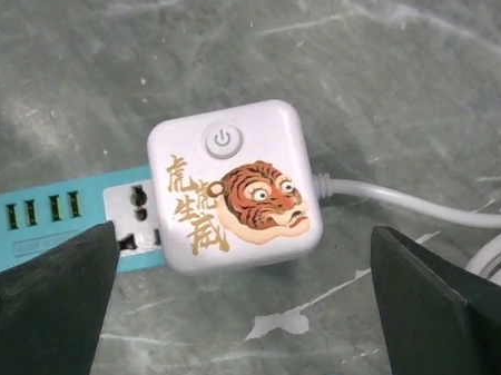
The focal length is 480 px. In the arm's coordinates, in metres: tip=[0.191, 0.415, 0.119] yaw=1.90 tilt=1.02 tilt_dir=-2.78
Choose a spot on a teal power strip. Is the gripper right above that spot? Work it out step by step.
Teal power strip: pixel (37, 216)
Spot straight below the gripper: (249, 237)
Gap right in the picture ~ -0.110 m
Gap up in the picture ~ 0.012 m
Picture right, in the arm's axes = (cos(yaw), sin(yaw)) = (cos(1.90), sin(1.90)) = (-0.323, 0.946)
Picture up, in the arm's axes = (-sin(yaw), cos(yaw)) = (-0.946, -0.323)
Move = gap right * picture right + gap up * picture up = -0.110 * (-0.323, 0.946) + 0.012 * (-0.946, -0.323) = (0.024, -0.108) m
New position = tip + move = (0.191, 0.415) + (0.024, -0.108) = (0.215, 0.307) m
Length of the move = sqrt(0.024**2 + (-0.108)**2) = 0.111 m
Lined up (within 0.02 m)? 0.111 >= 0.02, so no
